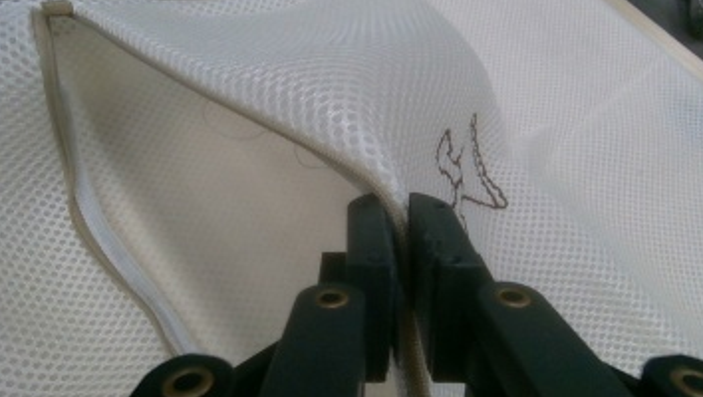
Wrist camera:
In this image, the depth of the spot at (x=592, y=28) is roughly 0.342 meters.
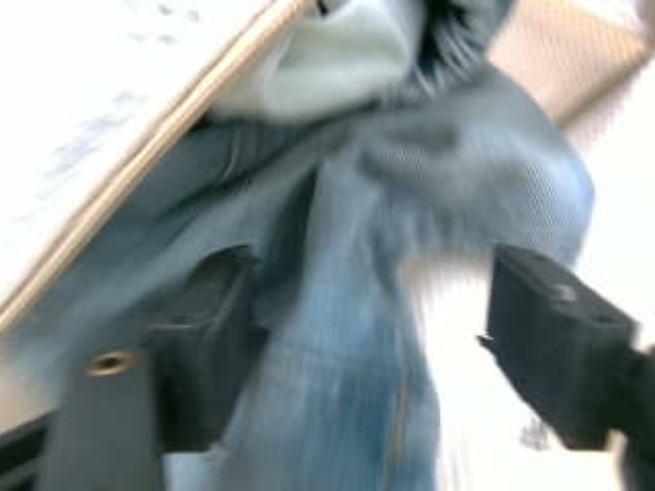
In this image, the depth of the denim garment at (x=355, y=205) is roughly 0.169 meters.
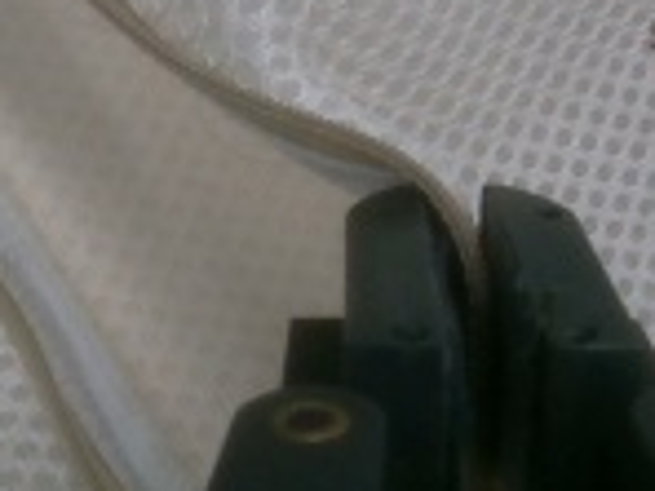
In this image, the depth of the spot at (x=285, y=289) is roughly 0.130 meters.
